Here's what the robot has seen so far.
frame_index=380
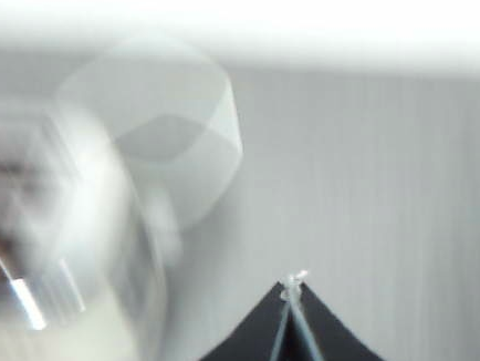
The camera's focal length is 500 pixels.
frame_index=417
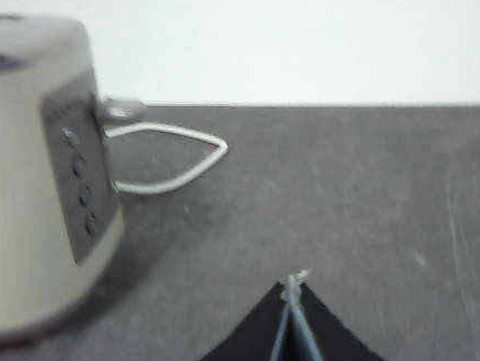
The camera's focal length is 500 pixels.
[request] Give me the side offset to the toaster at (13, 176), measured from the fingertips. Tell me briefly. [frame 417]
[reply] 149 millimetres left, more or less.
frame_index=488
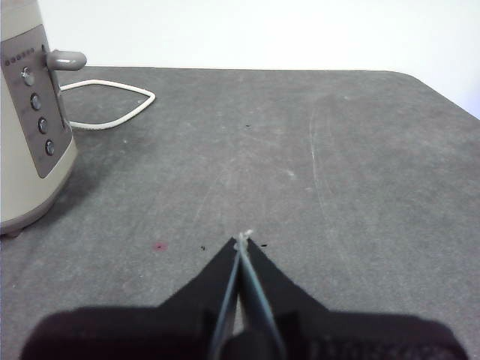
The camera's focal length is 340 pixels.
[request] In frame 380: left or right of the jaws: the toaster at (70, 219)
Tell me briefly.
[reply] Left, no doubt.
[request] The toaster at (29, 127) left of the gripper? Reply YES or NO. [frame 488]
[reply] YES
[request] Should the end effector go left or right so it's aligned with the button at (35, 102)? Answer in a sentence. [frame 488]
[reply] It's left for the button at (35, 102).
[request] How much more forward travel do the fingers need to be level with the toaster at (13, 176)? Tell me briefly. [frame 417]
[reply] 133 millimetres or so.
